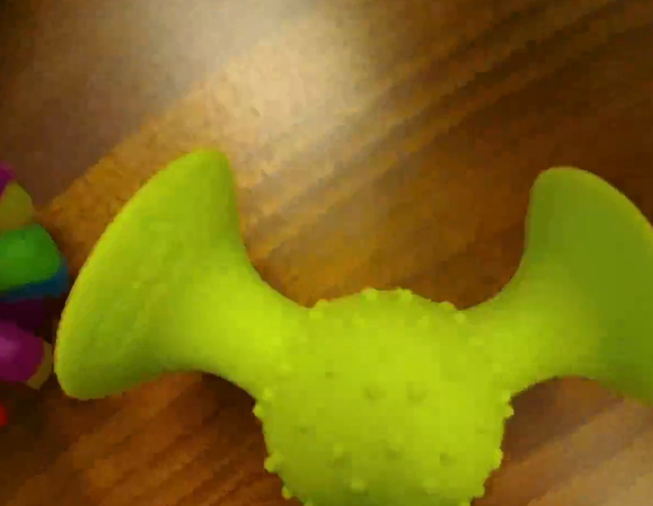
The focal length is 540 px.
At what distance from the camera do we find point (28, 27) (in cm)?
15.2

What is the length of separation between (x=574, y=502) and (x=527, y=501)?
0.015 metres

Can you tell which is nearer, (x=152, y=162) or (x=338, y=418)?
(x=338, y=418)

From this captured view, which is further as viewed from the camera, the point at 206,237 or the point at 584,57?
the point at 584,57

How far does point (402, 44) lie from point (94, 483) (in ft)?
0.478

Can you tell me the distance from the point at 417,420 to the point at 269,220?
0.244 feet

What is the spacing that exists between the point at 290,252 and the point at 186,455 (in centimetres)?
6.2

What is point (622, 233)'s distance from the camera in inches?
3.50

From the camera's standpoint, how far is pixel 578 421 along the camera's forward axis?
139mm

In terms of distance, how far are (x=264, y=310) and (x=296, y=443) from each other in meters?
0.025

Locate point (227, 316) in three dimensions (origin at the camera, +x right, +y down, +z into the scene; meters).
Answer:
(-0.018, 0.011, 0.099)

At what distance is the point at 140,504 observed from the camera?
139 millimetres

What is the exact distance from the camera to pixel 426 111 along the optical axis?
14.8 centimetres

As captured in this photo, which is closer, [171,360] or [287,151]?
[171,360]

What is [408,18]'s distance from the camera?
15.0 cm

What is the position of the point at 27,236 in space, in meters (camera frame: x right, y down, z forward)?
(-0.066, -0.005, 0.119)

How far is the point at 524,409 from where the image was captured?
0.140 metres

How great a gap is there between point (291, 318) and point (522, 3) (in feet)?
0.374

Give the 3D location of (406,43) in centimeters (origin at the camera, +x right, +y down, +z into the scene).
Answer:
(2.1, -5.7, 15.0)

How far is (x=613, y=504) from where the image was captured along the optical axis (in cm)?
13.7

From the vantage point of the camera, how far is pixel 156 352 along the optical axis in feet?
0.317
